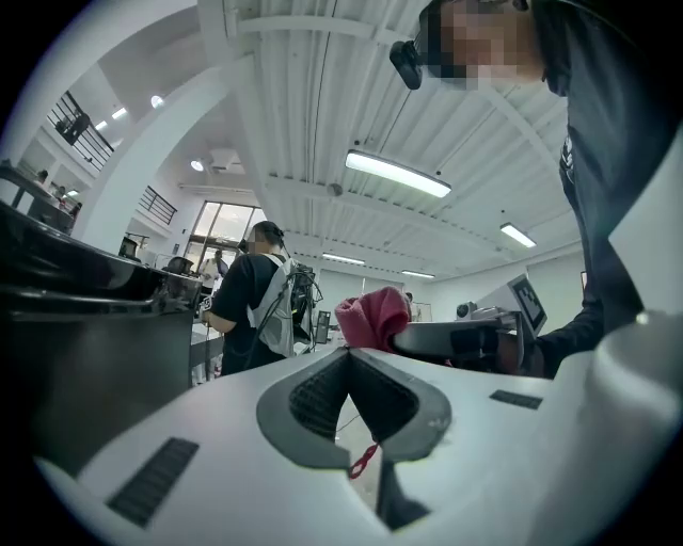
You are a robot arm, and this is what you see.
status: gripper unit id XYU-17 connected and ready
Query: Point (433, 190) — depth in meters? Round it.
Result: 1.6 metres
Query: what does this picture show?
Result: it's a fisheye view from a gripper holding up a bunched reddish-pink cloth in a big white room with people around.
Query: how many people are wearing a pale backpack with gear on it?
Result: just one person is.
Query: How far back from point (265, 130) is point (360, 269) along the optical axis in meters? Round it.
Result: 4.1 metres
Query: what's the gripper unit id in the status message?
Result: the gripper unit id is XYU-17.
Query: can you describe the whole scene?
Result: a white gripper with dark pads is in the foreground, with a reddish-pink cloth at its tips. a person in dark clothing leans in on the right, and another in a black top with a pale backpack stands further back on the left. the room has a white ribbed ceiling with long lights, and there's an upper level with railings on the left.
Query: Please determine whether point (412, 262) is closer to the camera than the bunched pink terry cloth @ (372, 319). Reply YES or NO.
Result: NO
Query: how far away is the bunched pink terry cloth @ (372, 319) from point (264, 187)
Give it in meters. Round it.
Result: 2.6 metres
